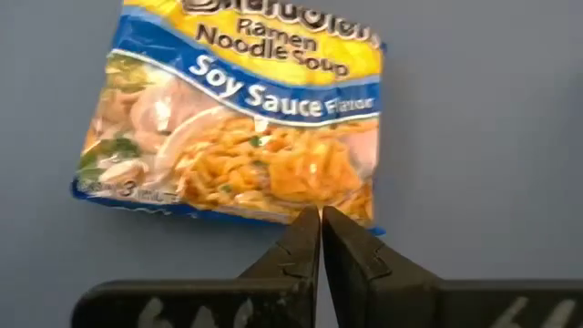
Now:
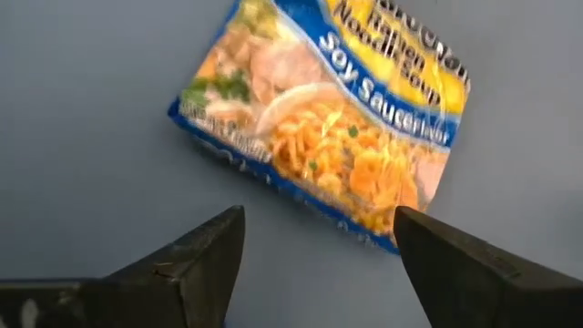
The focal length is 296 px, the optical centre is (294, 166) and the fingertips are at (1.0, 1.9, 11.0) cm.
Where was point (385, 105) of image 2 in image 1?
[284, 101]
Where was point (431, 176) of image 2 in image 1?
[365, 144]
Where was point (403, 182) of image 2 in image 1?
[332, 167]
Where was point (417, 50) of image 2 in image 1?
[303, 35]
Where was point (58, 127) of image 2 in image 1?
out of view
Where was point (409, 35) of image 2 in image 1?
[289, 25]
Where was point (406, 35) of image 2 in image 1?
[285, 25]
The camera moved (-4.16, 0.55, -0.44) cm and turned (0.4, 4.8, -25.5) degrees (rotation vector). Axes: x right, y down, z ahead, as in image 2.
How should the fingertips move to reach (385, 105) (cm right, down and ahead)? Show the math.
Same point in image 1: (284, 101)
Lens distortion: small
Without the rotation = (284, 101) rotated by (-0.4, -4.8, 25.5) degrees = (289, 100)
Shift in x = 289 − 385 = -96 px
Pixels from centre = 289 − 294 = -5 px
Depth = (focal length × move right − pixels from centre × move ahead) ÷ shift = (296 × (-4.16) − (-5) × (-0.44)) ÷ (-96) = (-1231.36 − 2.2) ÷ (-96) = -1233.56 ÷ (-96) = 12.8 cm
Right of the camera = (x − centre x) × depth ÷ focal length = (385 − 294) × 12.8 ÷ 296 = 3.9 cm
Down from the camera = (y − centre y) × depth ÷ focal length = (105 − 166) × 12.8 ÷ 296 = -2.6 cm
From the fingertips = (right, down, depth) − fingertips = (3.9, -2.6, 12.8) − (1.0, 1.9, 11.0) = (2.9, -4.5, 1.8) cm
Between the fingers? no
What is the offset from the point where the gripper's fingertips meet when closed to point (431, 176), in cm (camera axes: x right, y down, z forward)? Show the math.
Same point in image 1: (365, 144)
Lens distortion: small
Without the rotation = (365, 144) rotated by (-0.4, -4.8, 25.5) degrees = (342, 173)
Shift in x = 342 − 431 = -89 px
Pixels from centre = 342 − 294 = 48 px
Depth = (focal length × move right − pixels from centre × move ahead) ÷ shift = (296 × (-4.16) − 48 × (-0.44)) ÷ (-89) = (-1231.36 − (-21.12)) ÷ (-89) = -1210.24 ÷ (-89) = 13.6 cm
Right of the camera = (x − centre x) × depth ÷ focal length = (431 − 294) × 13.6 ÷ 296 = 6.3 cm
Down from the camera = (y − centre y) × depth ÷ focal length = (176 − 166) × 13.6 ÷ 296 = 0.5 cm
From the fingertips = (right, down, depth) − fingertips = (6.3, 0.5, 13.6) − (1.0, 1.9, 11.0) = (5.3, -1.4, 2.6) cm
Between the fingers? no
